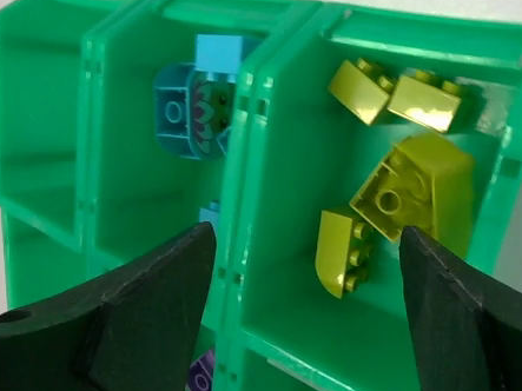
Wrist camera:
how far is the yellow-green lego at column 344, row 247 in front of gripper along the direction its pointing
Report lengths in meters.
0.051 m
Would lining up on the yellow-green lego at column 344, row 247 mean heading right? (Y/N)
Y
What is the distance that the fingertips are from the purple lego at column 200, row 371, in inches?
10.3 in
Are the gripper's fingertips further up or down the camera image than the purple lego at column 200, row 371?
up
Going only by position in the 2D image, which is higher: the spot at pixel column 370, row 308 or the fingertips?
the fingertips
